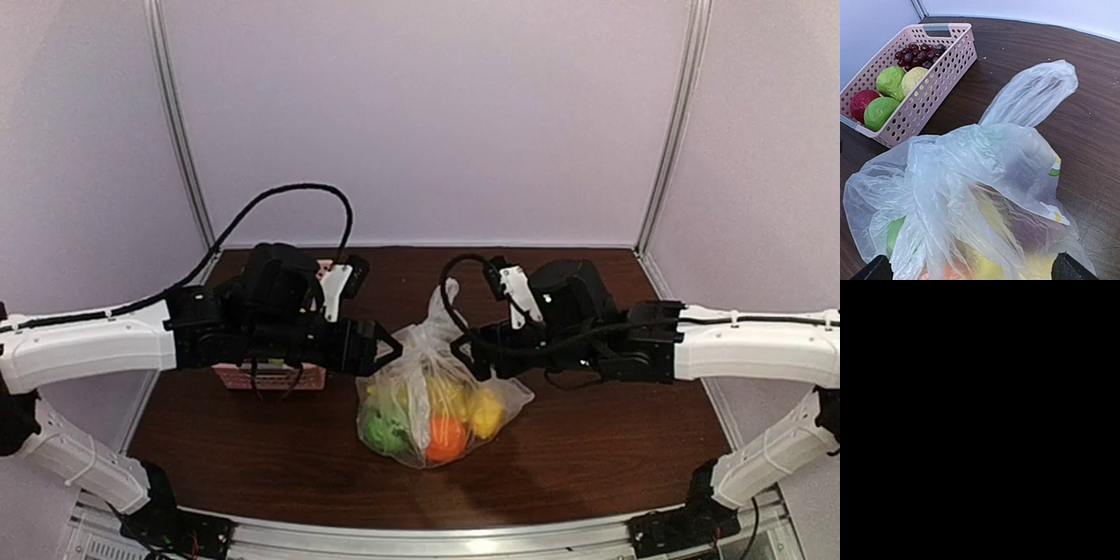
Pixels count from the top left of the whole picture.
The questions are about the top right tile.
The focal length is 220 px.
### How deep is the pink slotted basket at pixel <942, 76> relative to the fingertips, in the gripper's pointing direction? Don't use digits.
three hundred forty-eight millimetres

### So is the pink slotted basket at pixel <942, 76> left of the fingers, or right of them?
left

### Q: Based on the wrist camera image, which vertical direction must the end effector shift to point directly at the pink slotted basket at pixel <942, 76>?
up

